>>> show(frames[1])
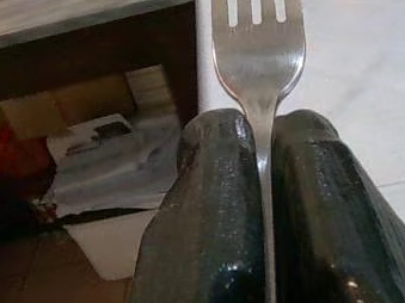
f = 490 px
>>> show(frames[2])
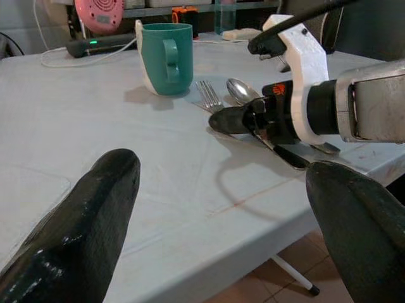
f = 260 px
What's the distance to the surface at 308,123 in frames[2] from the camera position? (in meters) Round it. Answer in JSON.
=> {"estimate_m": 0.22}
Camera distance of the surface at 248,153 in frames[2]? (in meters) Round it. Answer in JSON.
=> {"estimate_m": 0.26}
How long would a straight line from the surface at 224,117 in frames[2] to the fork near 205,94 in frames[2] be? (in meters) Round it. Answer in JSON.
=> {"estimate_m": 0.11}
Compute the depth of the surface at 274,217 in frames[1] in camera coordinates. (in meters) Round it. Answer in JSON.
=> {"estimate_m": 0.08}
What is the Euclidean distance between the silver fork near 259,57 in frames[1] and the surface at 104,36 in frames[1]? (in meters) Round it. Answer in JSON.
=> {"estimate_m": 0.48}
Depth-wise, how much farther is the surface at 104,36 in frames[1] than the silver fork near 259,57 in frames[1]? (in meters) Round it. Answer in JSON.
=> {"estimate_m": 0.45}
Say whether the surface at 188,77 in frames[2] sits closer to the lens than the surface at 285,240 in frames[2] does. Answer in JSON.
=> {"estimate": false}
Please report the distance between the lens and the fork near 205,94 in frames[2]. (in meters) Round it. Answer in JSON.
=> {"estimate_m": 0.38}
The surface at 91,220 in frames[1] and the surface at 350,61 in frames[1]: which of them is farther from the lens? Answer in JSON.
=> {"estimate": "surface at 91,220 in frames[1]"}
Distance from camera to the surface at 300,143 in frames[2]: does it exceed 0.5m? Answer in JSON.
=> {"estimate": false}
